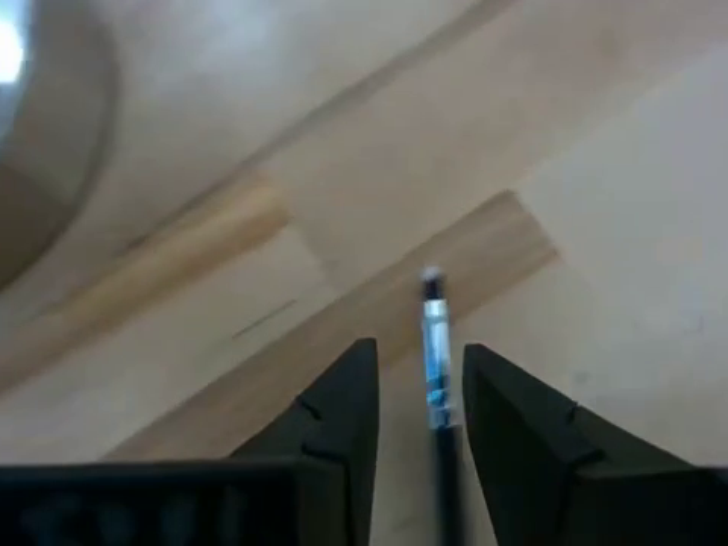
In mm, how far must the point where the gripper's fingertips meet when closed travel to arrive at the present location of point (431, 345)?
12

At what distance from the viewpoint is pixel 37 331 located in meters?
0.133

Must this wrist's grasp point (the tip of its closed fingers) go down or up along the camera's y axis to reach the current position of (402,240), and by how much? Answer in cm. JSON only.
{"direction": "up", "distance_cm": 2.8}

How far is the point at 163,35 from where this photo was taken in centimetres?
14.7

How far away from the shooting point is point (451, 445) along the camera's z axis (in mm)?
115

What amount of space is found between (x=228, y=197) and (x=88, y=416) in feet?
0.218

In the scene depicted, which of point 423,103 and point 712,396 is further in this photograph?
point 423,103

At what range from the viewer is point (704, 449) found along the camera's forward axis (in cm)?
10.9

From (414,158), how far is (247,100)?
0.050 metres

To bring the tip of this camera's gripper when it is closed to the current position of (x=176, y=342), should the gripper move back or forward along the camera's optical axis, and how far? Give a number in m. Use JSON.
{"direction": "forward", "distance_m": 0.019}

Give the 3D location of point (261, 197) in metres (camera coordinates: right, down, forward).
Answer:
(-0.027, -0.020, 0.133)

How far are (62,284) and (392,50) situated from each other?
0.111 metres

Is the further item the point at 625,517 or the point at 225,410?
the point at 225,410

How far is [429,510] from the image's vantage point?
112 mm

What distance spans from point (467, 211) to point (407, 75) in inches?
1.68

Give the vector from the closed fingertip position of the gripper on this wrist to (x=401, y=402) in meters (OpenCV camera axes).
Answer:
(-0.005, 0.011, 0.010)

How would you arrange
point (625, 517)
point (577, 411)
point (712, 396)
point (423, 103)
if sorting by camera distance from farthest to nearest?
point (423, 103) > point (712, 396) > point (577, 411) > point (625, 517)

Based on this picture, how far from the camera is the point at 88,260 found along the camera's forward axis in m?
0.135

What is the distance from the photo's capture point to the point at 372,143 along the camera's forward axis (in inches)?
5.23

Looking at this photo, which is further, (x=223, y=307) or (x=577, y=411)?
(x=223, y=307)

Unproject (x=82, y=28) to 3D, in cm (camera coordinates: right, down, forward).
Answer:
(-7.9, -6.9, 14.1)

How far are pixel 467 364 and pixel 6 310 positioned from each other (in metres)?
0.124

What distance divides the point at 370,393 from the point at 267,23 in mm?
115

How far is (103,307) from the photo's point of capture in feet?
0.433

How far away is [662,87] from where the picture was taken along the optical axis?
127mm

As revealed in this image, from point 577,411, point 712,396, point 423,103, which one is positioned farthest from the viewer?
point 423,103

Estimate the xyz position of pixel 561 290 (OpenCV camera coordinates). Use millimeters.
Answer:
(49, 4, 120)
